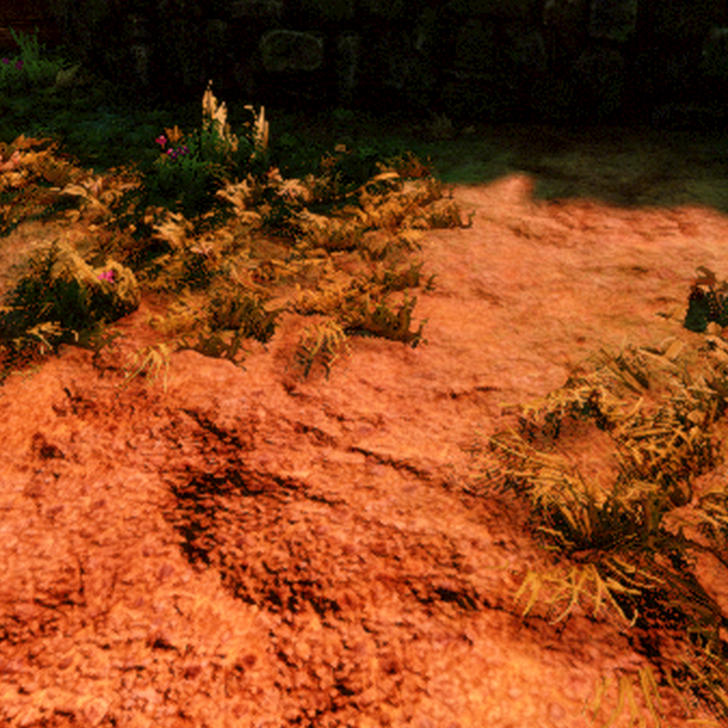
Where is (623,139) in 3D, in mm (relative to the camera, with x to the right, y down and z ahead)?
(1498, -1305, 3759)

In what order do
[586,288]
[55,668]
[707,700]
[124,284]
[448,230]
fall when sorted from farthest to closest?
1. [448,230]
2. [124,284]
3. [586,288]
4. [55,668]
5. [707,700]

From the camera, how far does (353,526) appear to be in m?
1.73

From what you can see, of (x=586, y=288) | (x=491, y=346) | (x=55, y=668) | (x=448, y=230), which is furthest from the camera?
(x=448, y=230)

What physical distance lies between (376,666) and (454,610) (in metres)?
0.19

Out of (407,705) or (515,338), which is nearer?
(407,705)

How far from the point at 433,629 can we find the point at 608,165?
2695 mm

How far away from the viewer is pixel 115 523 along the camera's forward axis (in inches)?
70.8

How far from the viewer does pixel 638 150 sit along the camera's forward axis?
3574 millimetres

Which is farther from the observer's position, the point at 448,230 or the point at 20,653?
the point at 448,230

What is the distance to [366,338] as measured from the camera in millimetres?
2390

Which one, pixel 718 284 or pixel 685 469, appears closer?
pixel 685 469

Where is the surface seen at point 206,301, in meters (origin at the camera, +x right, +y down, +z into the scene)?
(-0.59, -0.26, 2.64)

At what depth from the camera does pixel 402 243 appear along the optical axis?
9.50ft

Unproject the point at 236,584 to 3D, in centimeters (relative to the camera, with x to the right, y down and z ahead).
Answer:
(-27, 45, 163)

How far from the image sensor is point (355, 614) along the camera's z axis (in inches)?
60.7

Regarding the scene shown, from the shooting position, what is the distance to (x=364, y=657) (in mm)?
1463

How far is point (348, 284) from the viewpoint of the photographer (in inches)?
106

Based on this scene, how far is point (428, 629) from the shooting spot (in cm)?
150

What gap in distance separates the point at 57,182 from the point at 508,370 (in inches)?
111

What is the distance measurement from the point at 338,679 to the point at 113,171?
3.27 m

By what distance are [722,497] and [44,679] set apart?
1.50 m

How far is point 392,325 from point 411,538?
2.86 feet
